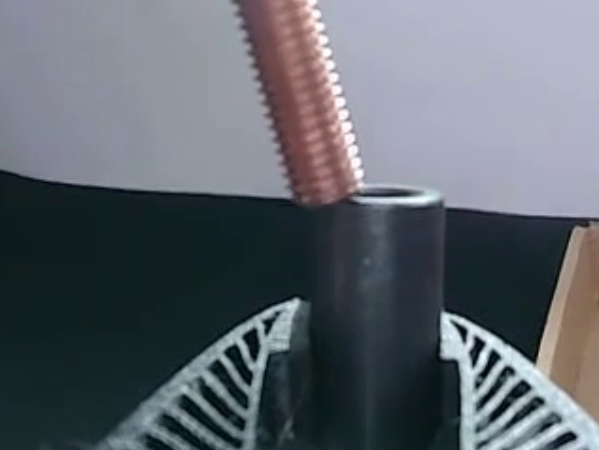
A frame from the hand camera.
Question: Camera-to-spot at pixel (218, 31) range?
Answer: I'd say 22.0 in.

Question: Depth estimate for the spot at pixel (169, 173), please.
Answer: Its depth is about 25.1 in.

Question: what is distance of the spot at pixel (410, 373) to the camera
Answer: I'd estimate 4.9 in.

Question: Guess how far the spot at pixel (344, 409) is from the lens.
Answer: 5.0 in, roughly.

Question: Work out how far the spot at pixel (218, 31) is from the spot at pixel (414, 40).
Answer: The distance is about 5.5 in.

